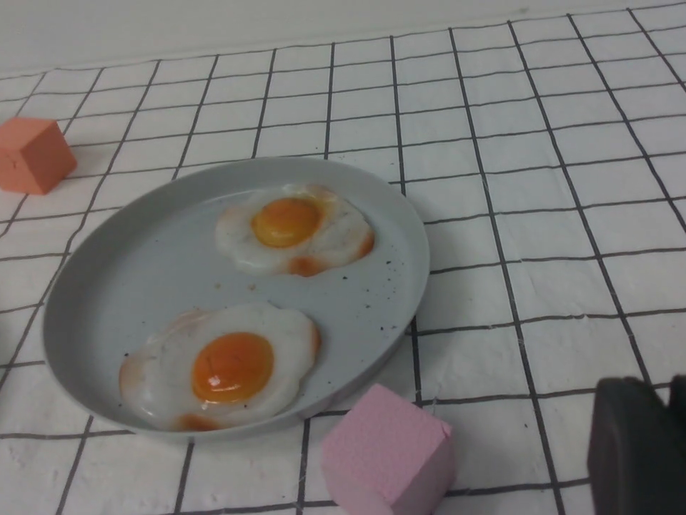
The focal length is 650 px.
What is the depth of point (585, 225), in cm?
34.3
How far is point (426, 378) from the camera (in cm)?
28.1
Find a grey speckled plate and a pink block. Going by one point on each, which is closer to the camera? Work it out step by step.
Grey speckled plate: pixel (139, 272), depth ≈ 35.1 cm
Pink block: pixel (389, 451), depth ≈ 21.1 cm
Depths: 21.1 < 35.1
Closer: pink block
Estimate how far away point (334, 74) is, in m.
0.50
